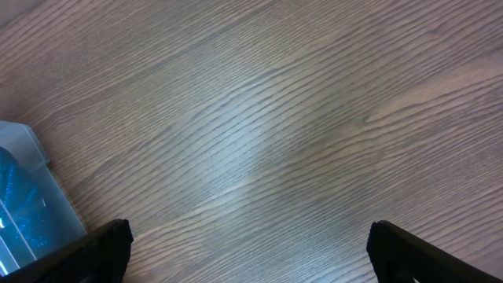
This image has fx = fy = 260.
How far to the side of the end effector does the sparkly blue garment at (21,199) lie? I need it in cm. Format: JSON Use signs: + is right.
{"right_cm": -28.7}
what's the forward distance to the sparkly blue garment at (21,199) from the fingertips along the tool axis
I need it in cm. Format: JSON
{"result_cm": 18.4}
